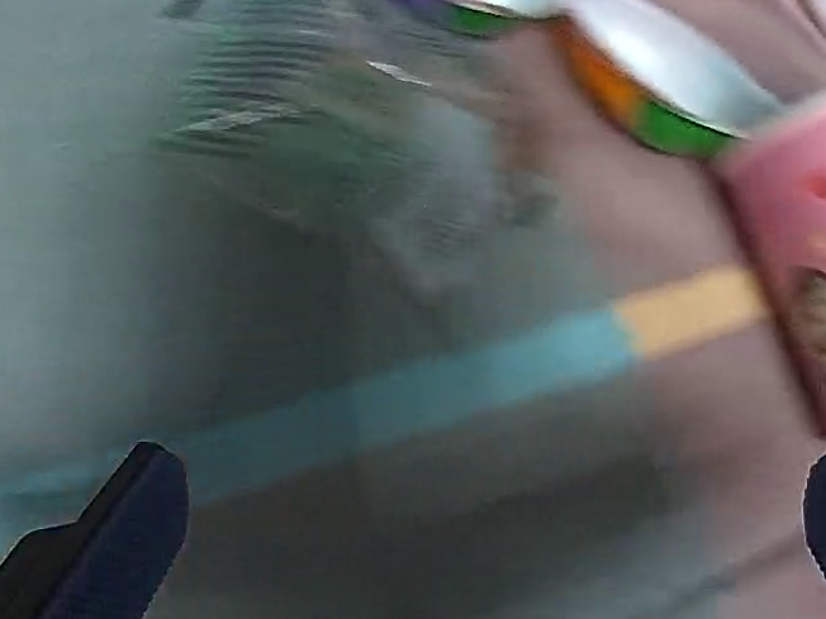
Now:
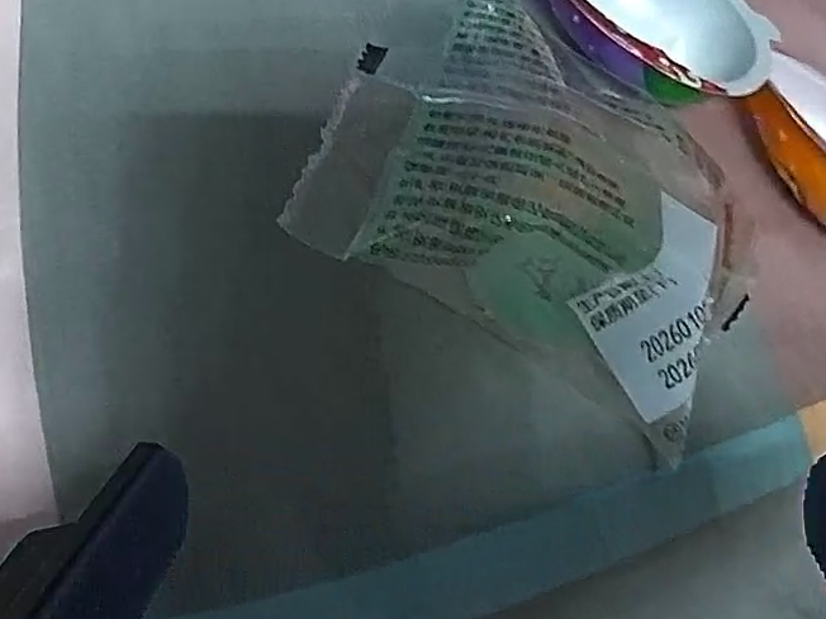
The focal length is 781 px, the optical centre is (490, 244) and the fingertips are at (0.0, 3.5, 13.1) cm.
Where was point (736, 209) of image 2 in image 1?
[546, 124]
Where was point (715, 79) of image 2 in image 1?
[510, 5]
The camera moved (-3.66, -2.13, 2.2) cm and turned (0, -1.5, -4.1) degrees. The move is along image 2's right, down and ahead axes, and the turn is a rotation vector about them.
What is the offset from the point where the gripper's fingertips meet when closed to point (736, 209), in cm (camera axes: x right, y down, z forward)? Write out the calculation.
In image 1: (546, 124)
Lens distortion: small
Without the rotation = (546, 124) rotated by (0, 1.5, 4.1) degrees = (575, 129)
Disparity in x = 575 - 736 = -161 px
Pixels from centre = 575 - 490 = 85 px
Depth = (focal length * move right - pixels from centre * move ahead) / disparity = (781 * (-3.66) - 85 * 2.2) / (-161) = (-2858.46 - 187) / (-161) = -3045.46 / (-161) = 18.9 cm
Right of the camera ≈ 6.2 cm
Down from the camera ≈ -0.9 cm
Offset = (right, down, depth) - fingertips = (6.2, -0.9, 18.9) - (0.0, 3.5, 13.1) = (6.2, -4.4, 5.8) cm
Between the fingers? no
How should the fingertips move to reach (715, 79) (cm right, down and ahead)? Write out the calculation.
In image 1: (510, 5)
Lens distortion: small
Without the rotation = (510, 5) rotated by (0, 1.5, 4.1) degrees = (548, 7)
Disparity in x = 548 - 715 = -167 px
Pixels from centre = 548 - 490 = 58 px
Depth = (focal length * move right - pixels from centre * move ahead) / disparity = (781 * (-3.66) - 58 * 2.2) / (-167) = (-2858.46 - 127.6) / (-167) = -2986.06 / (-167) = 17.9 cm
Right of the camera ≈ 5.4 cm
Down from the camera ≈ -4.0 cm
Offset = (right, down, depth) - fingertips = (5.4, -4.0, 17.9) - (0.0, 3.5, 13.1) = (5.4, -7.5, 4.8) cm
Between the fingers? no
